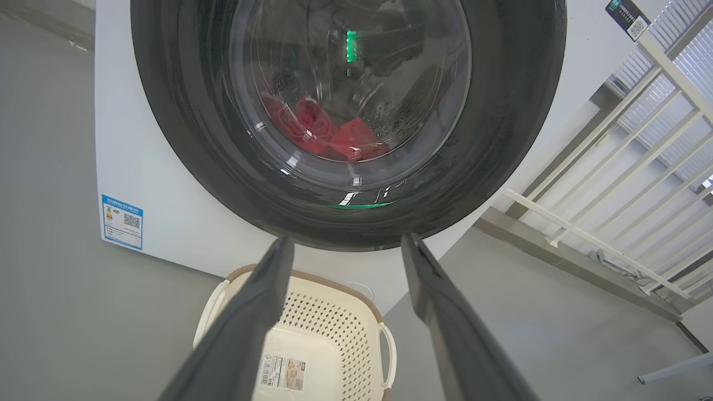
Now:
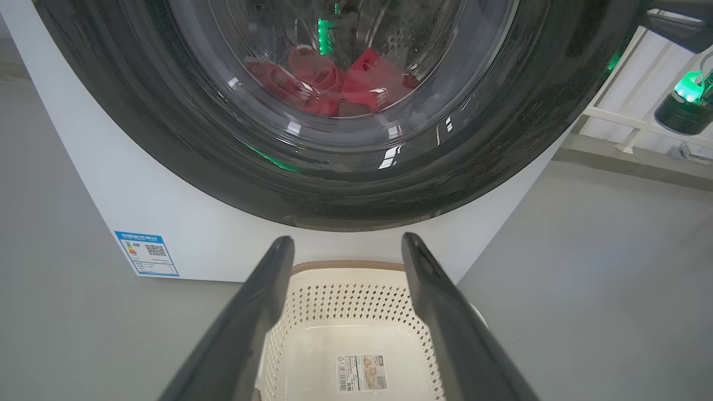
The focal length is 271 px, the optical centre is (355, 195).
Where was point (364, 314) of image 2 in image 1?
[299, 323]
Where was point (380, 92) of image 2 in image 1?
[356, 150]
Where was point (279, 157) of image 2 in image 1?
[270, 175]
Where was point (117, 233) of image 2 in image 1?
[103, 196]
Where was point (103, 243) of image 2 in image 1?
[75, 202]
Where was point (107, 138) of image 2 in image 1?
[137, 121]
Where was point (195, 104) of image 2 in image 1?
[221, 120]
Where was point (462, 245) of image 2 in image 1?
[392, 282]
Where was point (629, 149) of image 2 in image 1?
[555, 243]
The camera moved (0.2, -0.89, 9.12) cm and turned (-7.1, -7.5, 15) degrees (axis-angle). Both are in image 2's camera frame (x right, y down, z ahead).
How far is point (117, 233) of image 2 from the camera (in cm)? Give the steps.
Same point in image 1: (103, 196)
Lens distortion: too large to triangulate
Estimated depth ≈ 35.6 cm
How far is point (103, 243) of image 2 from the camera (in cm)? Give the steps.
Same point in image 1: (75, 202)
Lens distortion: too large to triangulate
Estimated depth ≈ 47.3 cm
